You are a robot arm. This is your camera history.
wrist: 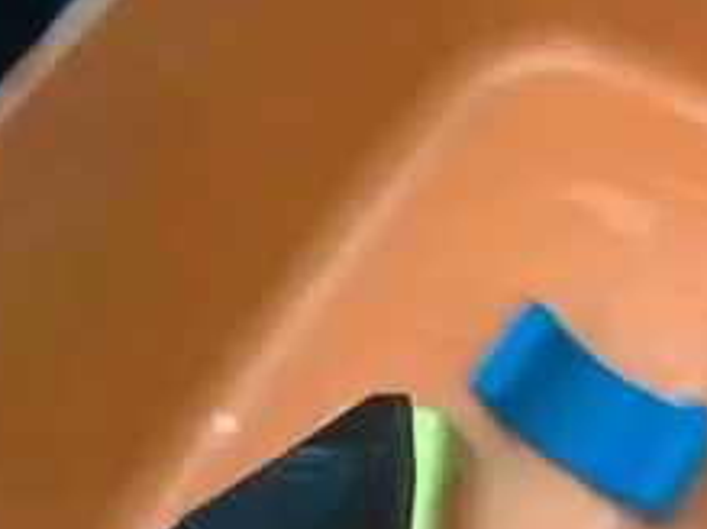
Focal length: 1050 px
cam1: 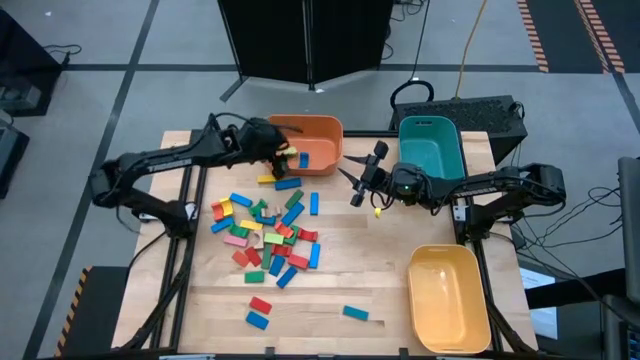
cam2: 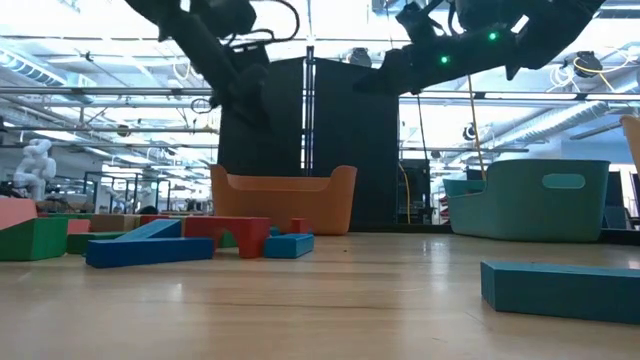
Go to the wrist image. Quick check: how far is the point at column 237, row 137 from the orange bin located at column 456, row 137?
7.9 centimetres

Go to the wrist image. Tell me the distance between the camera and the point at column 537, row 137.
33.8 centimetres

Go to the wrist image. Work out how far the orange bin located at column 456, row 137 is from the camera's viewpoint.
34.7 centimetres

